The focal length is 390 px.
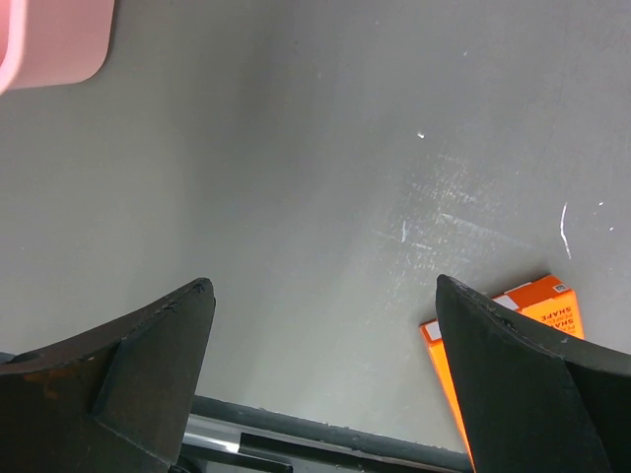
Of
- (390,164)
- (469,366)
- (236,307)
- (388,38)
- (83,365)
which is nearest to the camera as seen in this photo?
(83,365)

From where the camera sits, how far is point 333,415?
0.298 meters

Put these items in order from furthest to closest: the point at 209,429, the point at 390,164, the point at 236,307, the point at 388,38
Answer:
1. the point at 209,429
2. the point at 236,307
3. the point at 390,164
4. the point at 388,38

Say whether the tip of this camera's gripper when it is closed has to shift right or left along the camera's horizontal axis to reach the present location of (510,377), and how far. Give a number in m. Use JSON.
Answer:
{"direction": "right", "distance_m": 0.043}

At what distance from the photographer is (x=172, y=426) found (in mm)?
109

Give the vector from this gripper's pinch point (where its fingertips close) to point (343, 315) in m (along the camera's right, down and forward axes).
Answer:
(0.015, 0.035, 0.118)

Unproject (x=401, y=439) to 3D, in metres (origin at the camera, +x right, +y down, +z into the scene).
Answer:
(0.066, 0.165, 0.311)

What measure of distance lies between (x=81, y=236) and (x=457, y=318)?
22.7cm

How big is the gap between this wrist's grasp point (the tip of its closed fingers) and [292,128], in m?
0.111

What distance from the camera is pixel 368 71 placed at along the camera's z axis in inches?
8.41

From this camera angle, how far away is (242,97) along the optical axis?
215mm

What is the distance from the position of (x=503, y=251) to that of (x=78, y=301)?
0.936ft

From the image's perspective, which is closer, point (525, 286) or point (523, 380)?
point (523, 380)

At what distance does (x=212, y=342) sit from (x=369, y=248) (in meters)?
0.128

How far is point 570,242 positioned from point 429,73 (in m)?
0.149

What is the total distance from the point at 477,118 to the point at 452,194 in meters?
0.047

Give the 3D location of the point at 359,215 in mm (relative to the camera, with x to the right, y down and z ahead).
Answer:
(24, -14, 243)

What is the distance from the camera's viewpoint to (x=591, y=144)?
9.19 inches

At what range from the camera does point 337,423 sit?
302mm

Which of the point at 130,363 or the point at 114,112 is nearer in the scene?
the point at 130,363

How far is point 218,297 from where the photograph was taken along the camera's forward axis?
258 millimetres

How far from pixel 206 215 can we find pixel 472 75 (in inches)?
6.95

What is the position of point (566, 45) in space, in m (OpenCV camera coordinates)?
(0.138, -0.107, 0.213)

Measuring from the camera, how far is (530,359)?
0.079 metres

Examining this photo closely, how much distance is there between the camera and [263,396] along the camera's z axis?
28.8cm

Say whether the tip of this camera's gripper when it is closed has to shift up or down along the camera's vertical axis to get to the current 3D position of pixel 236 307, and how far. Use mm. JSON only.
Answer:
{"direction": "down", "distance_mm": 29}

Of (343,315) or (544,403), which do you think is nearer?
(544,403)
